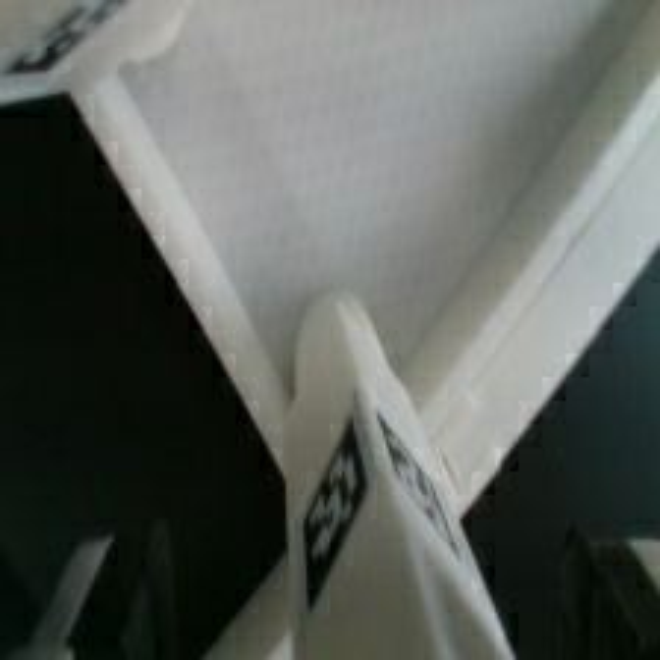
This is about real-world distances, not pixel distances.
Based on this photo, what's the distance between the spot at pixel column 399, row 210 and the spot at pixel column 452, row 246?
23 mm
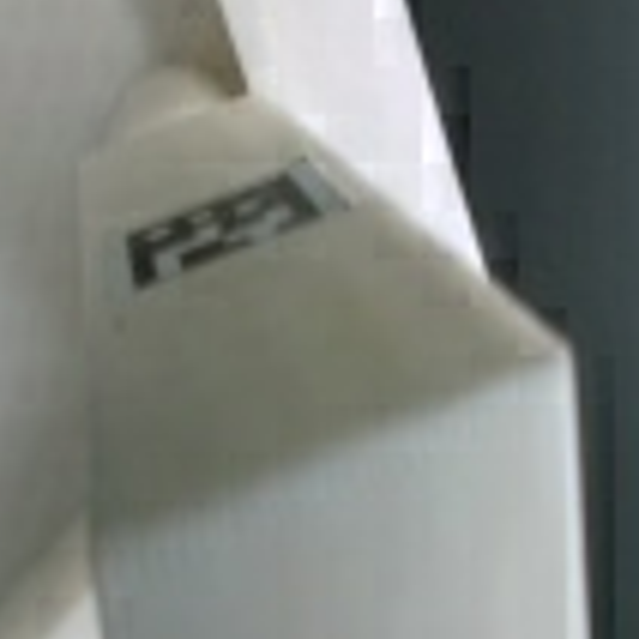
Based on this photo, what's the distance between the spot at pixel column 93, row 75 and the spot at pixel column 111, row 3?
9 mm
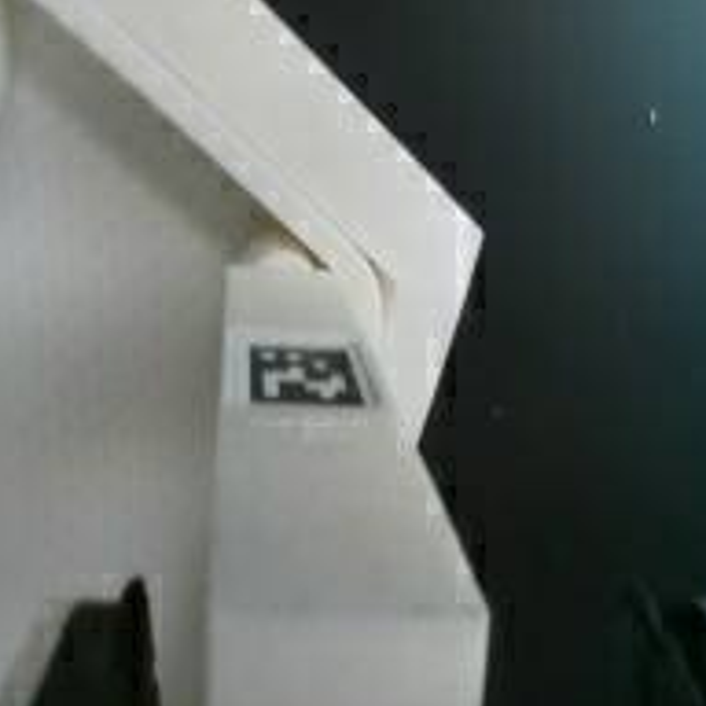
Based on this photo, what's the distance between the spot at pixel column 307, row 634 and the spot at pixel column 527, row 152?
168 mm
